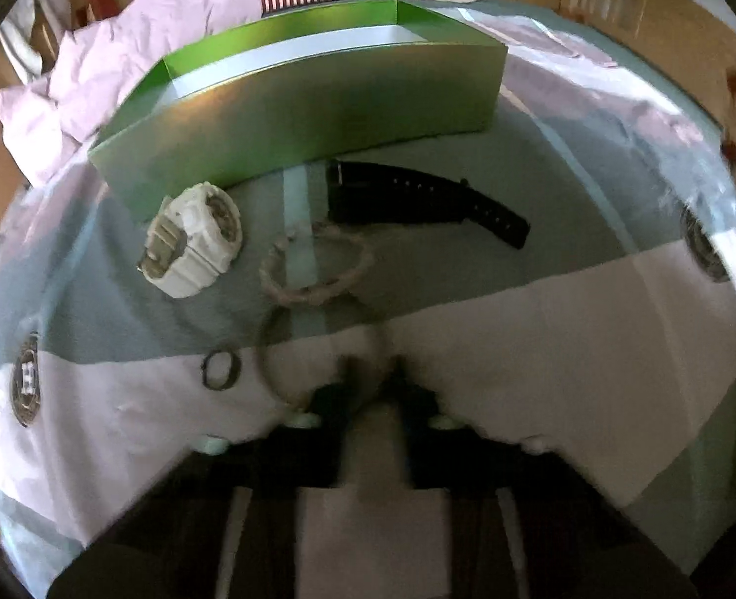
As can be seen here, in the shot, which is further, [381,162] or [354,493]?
[381,162]

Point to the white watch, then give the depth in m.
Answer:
[192,241], 0.120 m

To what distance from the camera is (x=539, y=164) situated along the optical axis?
0.174 metres

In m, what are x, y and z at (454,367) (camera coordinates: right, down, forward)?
(0.036, 0.028, 0.120)

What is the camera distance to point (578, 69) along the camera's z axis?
0.286 meters

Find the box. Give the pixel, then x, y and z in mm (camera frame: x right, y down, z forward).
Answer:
(293, 122), at (-43, -100, 148)

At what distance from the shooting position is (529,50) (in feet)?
1.006

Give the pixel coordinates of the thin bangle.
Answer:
(273, 339)

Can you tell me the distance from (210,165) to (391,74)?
4.69 inches

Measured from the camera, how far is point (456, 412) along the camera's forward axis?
0.369 feet

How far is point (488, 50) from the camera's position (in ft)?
0.414

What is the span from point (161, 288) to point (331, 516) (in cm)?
13.1

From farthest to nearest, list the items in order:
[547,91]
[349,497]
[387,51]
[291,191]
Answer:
[547,91]
[291,191]
[387,51]
[349,497]

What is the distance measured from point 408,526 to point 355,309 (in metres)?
0.096

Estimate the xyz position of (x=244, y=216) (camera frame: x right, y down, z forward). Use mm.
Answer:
(-72, -48, 162)

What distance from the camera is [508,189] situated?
16.3cm

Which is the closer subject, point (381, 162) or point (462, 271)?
point (462, 271)

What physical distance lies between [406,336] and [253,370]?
68 mm

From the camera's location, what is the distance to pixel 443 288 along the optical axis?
0.136 metres

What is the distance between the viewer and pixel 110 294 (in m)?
0.142
